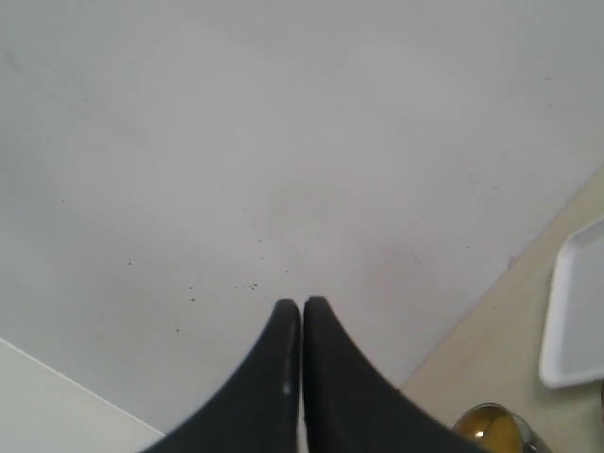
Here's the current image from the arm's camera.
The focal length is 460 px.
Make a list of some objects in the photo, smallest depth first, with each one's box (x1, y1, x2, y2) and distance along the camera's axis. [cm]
1. shiny metal cup: [453, 403, 552, 453], 41.9 cm
2. white plastic tray: [540, 218, 604, 388], 46.2 cm

